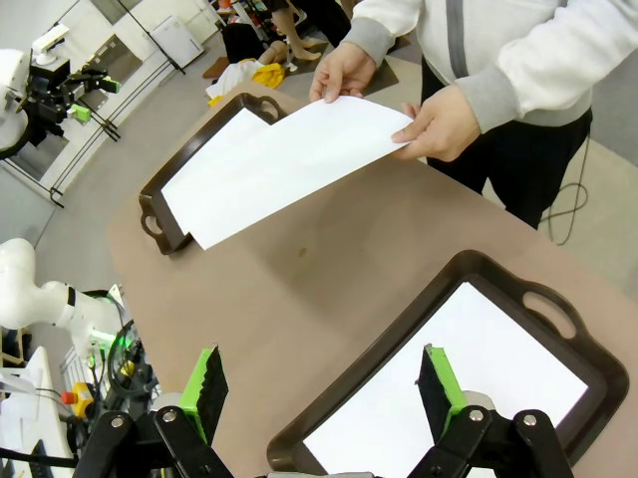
- What is the depth separation between the point at (464, 14) and the point at (148, 95), the farther of the two?
- 341.4 cm
- What depth would a depth sensor at the camera report for the point at (140, 88)?
- 371.7 cm
- quick check: the point at (269, 218) or the point at (540, 371) closer to cam?
- The point at (540, 371)
- camera to the point at (50, 465) distance pls
- 47.9 cm
